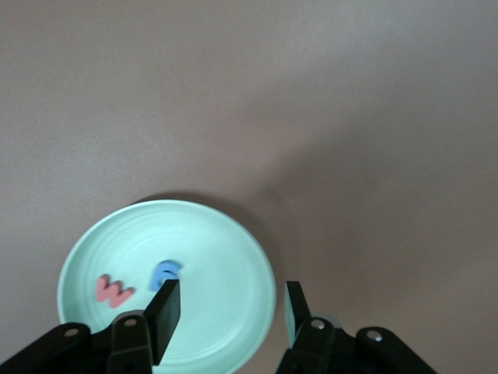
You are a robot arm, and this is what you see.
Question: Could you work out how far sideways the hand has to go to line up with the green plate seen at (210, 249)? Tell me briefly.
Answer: 31 mm left, more or less.

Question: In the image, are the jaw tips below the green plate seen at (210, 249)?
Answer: Yes.

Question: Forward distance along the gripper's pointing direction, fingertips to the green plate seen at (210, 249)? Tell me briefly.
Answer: About 137 mm along the axis.

